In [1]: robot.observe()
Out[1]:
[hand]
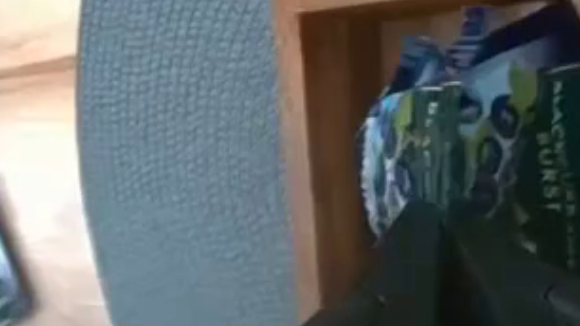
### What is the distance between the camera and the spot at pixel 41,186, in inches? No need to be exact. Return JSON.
{"estimate_in": 12}

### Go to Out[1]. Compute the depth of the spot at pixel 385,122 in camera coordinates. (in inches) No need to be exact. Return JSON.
{"estimate_in": 5}

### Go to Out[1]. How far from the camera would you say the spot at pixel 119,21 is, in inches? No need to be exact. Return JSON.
{"estimate_in": 10}

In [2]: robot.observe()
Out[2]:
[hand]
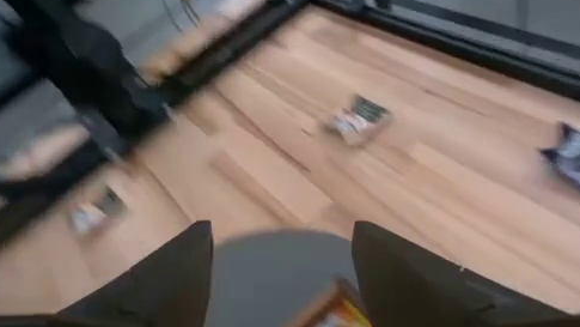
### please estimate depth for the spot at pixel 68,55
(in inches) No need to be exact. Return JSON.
{"estimate_in": 18}

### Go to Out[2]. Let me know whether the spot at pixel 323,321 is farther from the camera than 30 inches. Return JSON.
{"estimate": false}

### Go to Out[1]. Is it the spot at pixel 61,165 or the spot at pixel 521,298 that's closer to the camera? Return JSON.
{"estimate": "spot at pixel 521,298"}

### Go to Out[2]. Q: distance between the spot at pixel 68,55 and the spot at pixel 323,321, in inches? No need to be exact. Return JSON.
{"estimate_in": 17}

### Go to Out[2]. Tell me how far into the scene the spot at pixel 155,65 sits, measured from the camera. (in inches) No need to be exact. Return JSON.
{"estimate_in": 27}

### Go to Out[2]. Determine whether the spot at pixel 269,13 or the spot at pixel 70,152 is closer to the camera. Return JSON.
{"estimate": "spot at pixel 70,152"}

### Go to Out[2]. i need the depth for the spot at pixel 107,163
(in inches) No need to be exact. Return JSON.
{"estimate_in": 22}

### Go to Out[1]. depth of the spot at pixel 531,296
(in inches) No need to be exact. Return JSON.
{"estimate_in": 3}

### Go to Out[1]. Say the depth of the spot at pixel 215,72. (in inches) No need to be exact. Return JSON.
{"estimate_in": 9}

